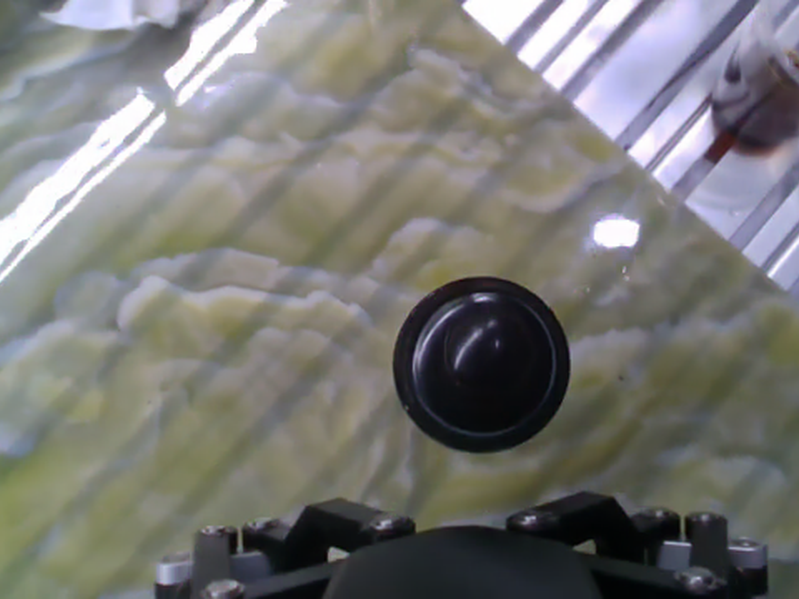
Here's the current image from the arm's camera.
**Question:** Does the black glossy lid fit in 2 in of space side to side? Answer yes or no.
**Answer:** No

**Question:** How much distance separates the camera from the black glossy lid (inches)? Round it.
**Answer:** Roughly 9 in

